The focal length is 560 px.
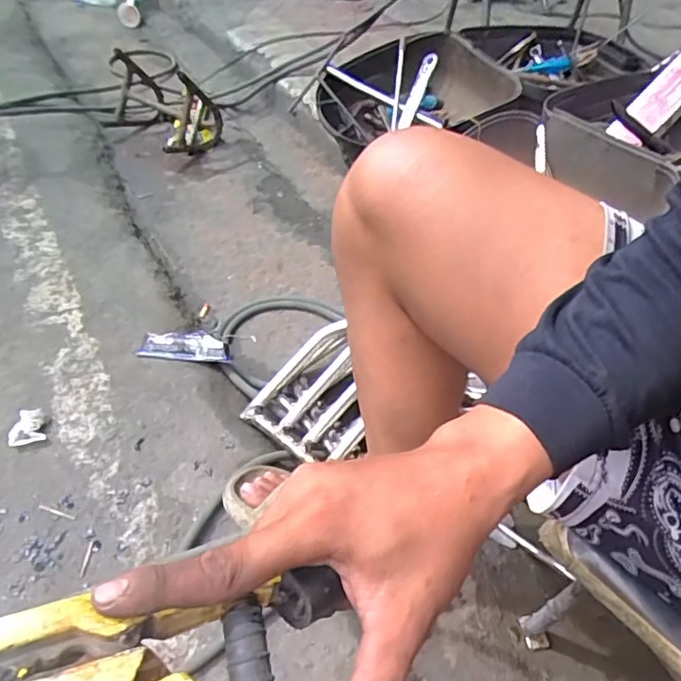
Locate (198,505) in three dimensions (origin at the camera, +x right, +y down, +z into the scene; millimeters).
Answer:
(-194, 226, 760)

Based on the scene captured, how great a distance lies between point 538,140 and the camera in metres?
1.070

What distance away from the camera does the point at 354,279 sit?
0.487m

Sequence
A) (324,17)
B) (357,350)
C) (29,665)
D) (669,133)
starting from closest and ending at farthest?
(29,665)
(357,350)
(669,133)
(324,17)

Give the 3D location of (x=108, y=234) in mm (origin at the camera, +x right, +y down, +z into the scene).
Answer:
(-510, -230, 1263)

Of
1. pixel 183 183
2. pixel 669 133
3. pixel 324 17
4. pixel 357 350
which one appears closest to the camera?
pixel 357 350

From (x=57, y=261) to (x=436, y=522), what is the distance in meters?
1.106

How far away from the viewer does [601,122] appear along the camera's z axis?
117.7 cm

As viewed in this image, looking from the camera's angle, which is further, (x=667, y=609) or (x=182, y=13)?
(x=182, y=13)

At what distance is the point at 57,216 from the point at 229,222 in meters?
0.373

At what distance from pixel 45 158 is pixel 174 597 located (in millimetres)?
1517

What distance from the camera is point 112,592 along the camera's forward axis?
0.208 meters

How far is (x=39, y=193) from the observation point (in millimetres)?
1337

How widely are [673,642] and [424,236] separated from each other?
369 mm

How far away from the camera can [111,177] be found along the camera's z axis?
1.438m

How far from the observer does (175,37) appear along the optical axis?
2188 millimetres

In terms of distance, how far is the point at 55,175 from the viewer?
4.551ft

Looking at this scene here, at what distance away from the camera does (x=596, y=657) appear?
68.0cm

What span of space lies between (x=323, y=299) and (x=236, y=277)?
197mm

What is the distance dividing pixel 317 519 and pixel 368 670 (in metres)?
0.064

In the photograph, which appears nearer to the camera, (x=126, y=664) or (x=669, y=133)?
(x=126, y=664)

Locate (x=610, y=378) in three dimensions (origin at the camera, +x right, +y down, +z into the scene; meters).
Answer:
(0.138, 0.020, 0.287)

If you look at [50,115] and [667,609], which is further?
[50,115]
